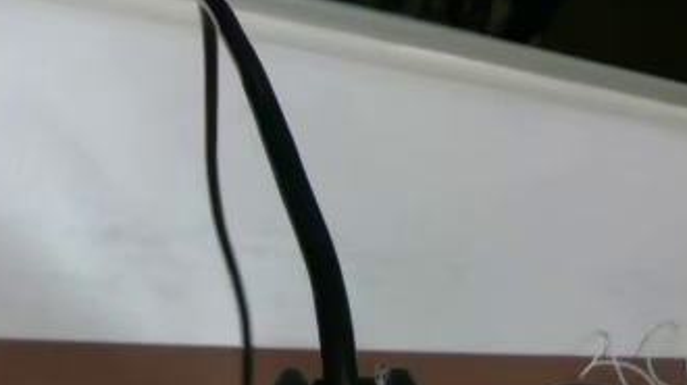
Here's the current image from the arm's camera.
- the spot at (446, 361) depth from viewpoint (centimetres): 81
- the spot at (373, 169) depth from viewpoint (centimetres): 61
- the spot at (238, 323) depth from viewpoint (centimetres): 70
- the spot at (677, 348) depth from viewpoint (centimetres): 95
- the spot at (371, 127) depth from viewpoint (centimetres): 58
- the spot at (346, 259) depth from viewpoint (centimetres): 68
